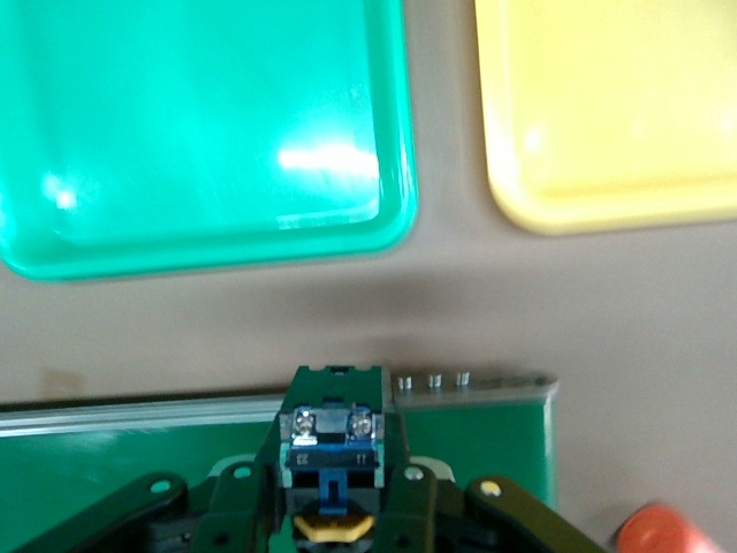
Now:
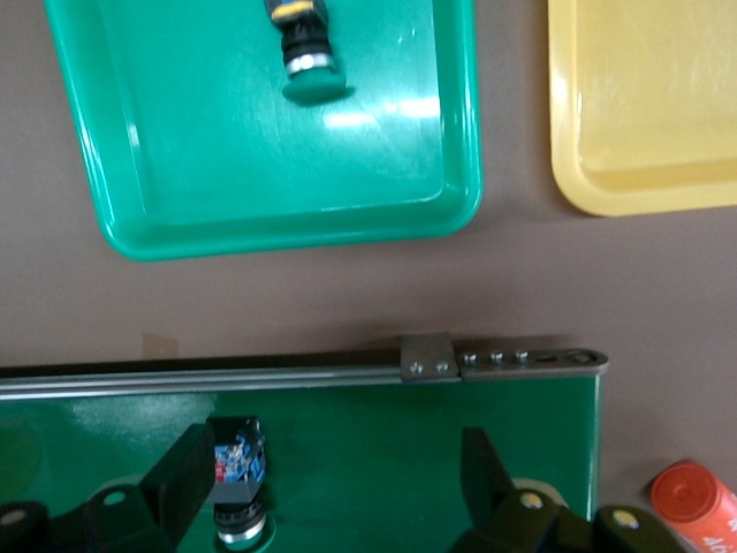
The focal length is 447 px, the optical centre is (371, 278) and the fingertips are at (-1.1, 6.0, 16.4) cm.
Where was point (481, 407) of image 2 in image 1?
[420, 438]
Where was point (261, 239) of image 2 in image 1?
[178, 255]
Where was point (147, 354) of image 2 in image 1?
[46, 392]
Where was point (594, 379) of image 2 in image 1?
[543, 406]
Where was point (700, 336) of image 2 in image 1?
[657, 362]
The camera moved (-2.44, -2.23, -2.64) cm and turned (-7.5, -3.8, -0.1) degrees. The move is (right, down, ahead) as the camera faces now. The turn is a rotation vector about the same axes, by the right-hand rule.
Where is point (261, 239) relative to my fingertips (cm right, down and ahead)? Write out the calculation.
Match in image 1: (178, 255)
Lens distortion: small
Without the rotation = (178, 255) rotated by (7.5, 3.8, 0.1) degrees = (210, 197)
Shift in x = 210 − 261 = -51 px
Pixels from centre = 210 − 371 = -161 px
Depth = (focal length × move right − pixels from centre × move ahead) ÷ shift = (447 × (-2.44) − (-161) × (-2.64)) ÷ (-51) = (-1090.68 − 425.04) ÷ (-51) = -1515.72 ÷ (-51) = 29.7 cm
Right of the camera = (x − centre x) × depth ÷ focal length = (261 − 371) × 29.7 ÷ 447 = -7.3 cm
Down from the camera = (y − centre y) × depth ÷ focal length = (239 − 278) × 29.7 ÷ 447 = -2.6 cm
From the fingertips = (right, down, depth) − fingertips = (-7.3, -2.6, 29.7) − (-1.1, 6.0, 16.4) = (-6.2, -8.6, 13.3) cm
Would closing now pinch that exact spot? no
